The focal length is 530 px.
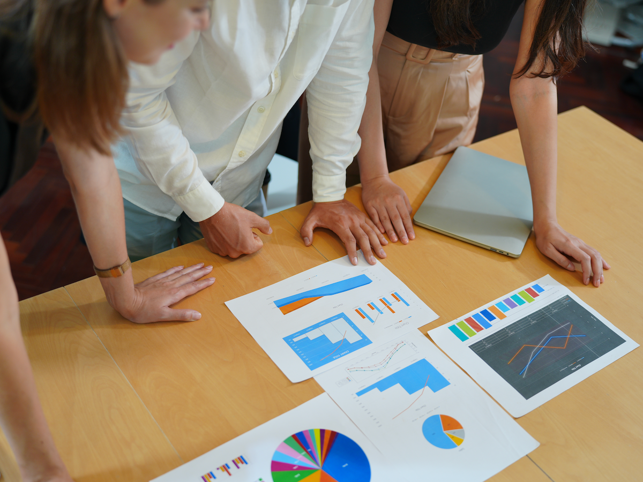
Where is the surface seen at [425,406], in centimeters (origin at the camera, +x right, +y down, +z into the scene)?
(17, 27, 85)

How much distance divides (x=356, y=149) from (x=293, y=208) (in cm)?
21

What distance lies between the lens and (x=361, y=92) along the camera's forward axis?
119 cm

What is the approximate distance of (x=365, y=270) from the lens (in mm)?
1089

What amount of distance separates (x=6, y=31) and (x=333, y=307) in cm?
67

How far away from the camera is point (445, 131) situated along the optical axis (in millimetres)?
1506

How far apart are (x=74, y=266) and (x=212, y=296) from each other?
4.35ft

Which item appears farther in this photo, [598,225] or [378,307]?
[598,225]

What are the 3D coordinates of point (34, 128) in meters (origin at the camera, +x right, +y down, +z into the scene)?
(-0.35, -0.14, 0.64)

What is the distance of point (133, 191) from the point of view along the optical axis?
116 centimetres

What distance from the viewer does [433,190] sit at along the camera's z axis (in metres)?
1.28

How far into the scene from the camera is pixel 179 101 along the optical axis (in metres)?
1.01

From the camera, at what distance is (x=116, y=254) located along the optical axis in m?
0.89

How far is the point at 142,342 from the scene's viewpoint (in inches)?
36.0

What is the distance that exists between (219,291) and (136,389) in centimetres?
25

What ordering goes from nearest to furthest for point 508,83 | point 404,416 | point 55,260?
point 404,416, point 55,260, point 508,83

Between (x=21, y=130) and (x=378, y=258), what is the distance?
2.35 ft

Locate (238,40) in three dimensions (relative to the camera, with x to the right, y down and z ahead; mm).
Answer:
(-139, -337, 887)

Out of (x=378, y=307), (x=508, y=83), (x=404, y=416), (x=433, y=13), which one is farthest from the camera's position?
(x=508, y=83)

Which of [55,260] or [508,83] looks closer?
[55,260]

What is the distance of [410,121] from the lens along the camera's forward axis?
1462 millimetres

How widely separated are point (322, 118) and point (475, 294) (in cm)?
52

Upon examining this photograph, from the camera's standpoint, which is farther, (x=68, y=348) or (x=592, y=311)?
(x=592, y=311)
